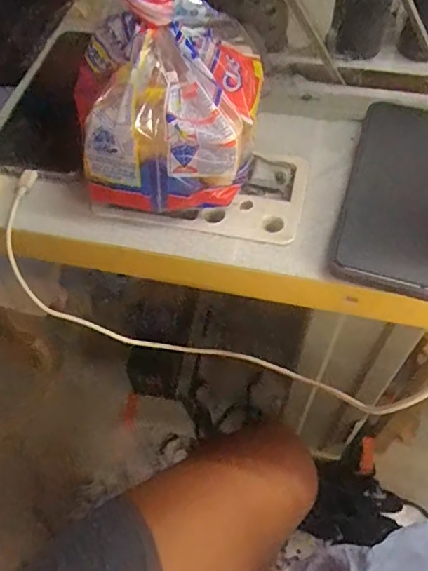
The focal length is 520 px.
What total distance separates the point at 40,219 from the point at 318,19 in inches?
11.39

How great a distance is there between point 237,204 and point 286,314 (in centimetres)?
73.1

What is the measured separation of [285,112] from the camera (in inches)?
16.53

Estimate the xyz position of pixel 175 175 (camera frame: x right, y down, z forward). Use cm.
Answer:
(-2.5, -7.2, 33.5)

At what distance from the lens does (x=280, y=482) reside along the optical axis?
1.601 feet

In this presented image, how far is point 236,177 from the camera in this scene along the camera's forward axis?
1.132ft

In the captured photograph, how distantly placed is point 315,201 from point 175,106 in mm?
124

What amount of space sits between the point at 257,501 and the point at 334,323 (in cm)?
19.9

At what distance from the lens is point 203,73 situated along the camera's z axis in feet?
1.038

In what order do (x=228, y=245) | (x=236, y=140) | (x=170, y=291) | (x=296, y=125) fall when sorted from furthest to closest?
(x=170, y=291) > (x=296, y=125) > (x=228, y=245) > (x=236, y=140)

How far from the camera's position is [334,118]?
0.417 meters

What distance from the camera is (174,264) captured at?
1.188 feet

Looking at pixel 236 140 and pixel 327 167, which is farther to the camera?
pixel 327 167

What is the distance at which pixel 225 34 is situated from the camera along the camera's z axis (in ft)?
1.138

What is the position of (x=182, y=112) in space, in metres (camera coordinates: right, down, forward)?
(-0.019, -0.105, 0.310)

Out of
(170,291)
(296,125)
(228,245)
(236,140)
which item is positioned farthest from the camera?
(170,291)

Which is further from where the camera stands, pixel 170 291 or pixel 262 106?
pixel 170 291

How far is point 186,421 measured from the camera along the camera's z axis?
100.5cm

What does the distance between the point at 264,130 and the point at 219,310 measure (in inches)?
27.39

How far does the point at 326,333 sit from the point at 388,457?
618mm

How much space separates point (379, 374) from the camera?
0.627 metres

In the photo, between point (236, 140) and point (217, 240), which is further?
point (217, 240)

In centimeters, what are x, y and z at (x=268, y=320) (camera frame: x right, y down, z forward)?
(11.3, 7.2, 108.1)
